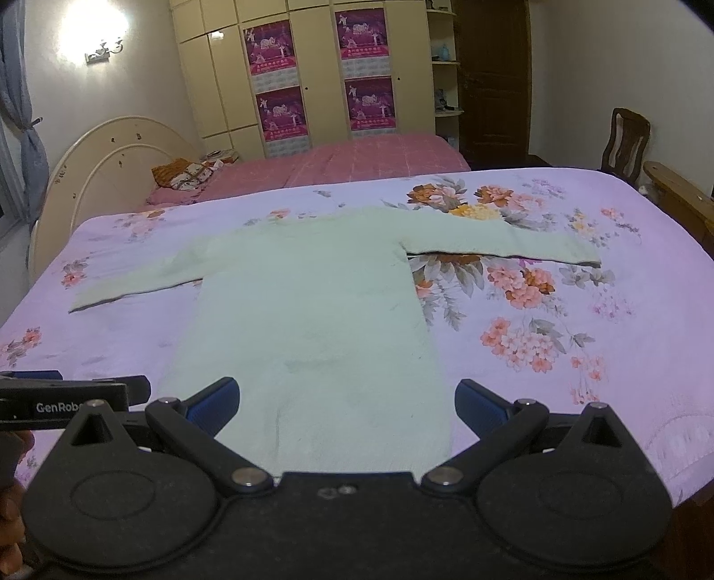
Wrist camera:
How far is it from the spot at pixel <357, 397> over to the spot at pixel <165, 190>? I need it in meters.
2.12
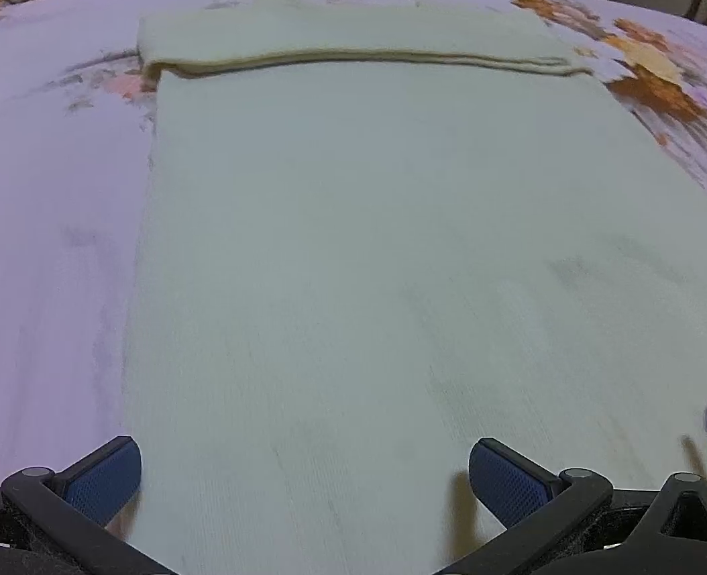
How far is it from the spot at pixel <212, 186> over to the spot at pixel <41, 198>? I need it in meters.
0.09
